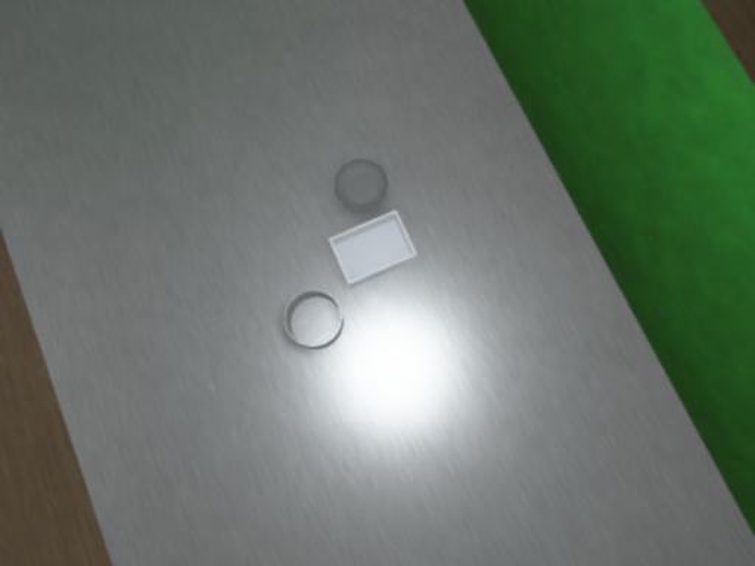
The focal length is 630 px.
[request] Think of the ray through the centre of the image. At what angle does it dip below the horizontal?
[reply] 78 degrees
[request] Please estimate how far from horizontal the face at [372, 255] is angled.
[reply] 0 degrees
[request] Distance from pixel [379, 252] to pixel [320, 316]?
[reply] 13.8 cm
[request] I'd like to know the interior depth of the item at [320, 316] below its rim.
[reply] 4.8 cm
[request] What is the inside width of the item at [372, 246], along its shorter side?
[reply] 7.2 cm
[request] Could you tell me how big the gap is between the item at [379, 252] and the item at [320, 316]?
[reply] 3.2 cm
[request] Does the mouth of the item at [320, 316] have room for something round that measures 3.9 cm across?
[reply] yep
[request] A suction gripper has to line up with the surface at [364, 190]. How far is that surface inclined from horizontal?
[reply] 0 degrees
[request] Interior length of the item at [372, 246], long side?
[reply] 10.8 cm
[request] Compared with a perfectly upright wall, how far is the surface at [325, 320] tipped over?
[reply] 90 degrees
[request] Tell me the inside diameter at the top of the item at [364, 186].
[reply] 8.6 cm
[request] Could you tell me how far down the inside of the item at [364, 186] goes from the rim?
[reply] 1.9 cm
